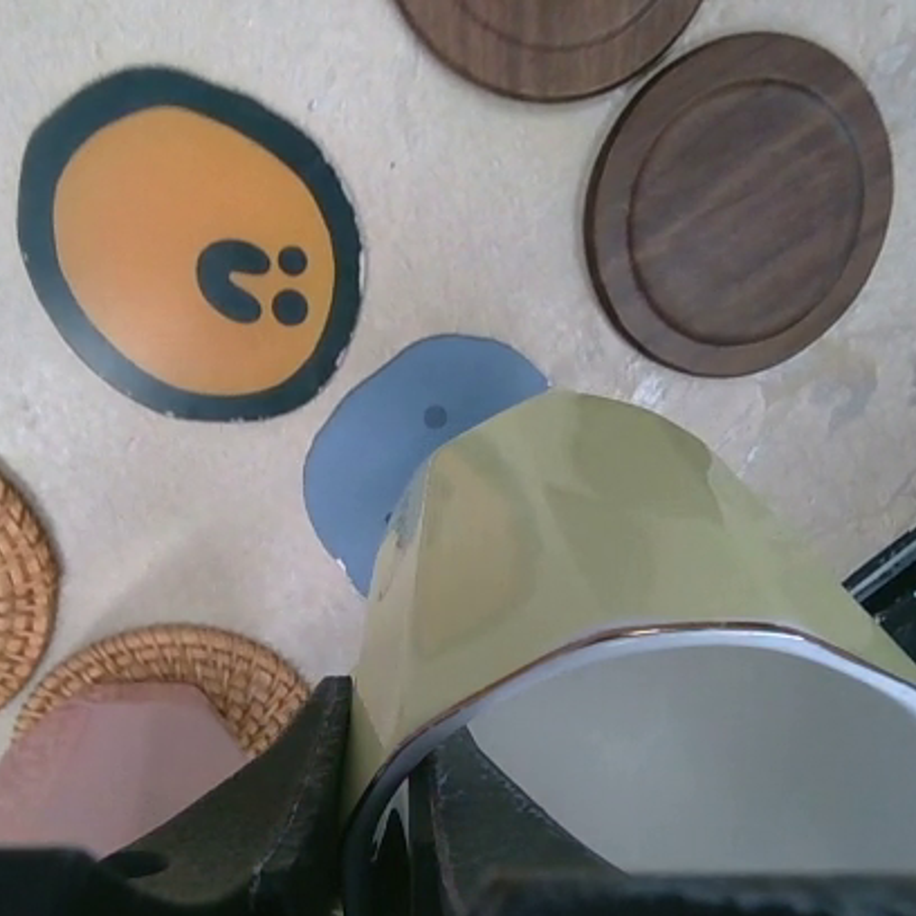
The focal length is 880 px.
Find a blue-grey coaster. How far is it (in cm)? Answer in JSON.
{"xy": [445, 382], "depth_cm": 25.0}
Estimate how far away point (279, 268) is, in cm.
23.2
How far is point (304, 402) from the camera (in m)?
0.25
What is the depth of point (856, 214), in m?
0.25
